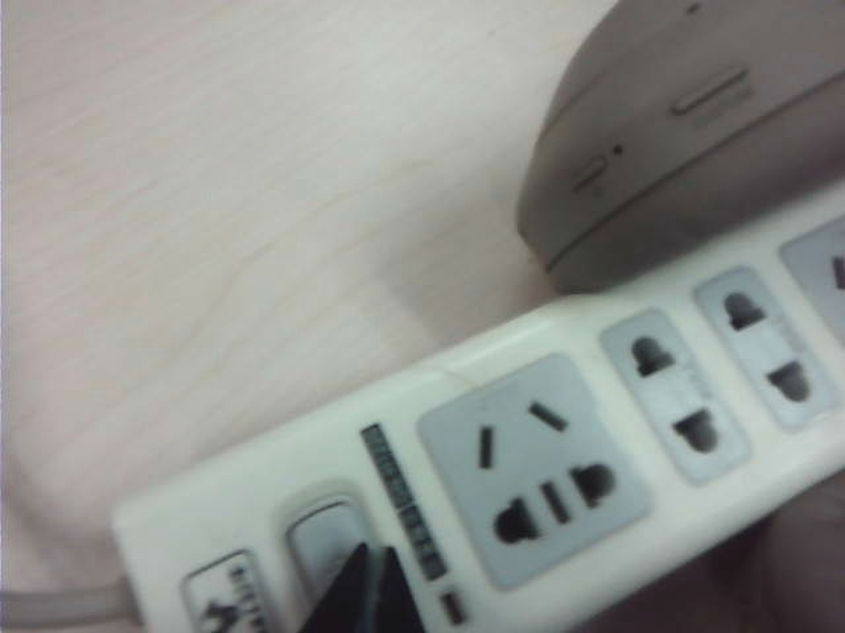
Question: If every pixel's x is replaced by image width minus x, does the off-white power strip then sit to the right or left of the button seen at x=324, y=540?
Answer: left

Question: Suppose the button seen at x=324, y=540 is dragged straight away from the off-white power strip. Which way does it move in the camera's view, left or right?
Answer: left

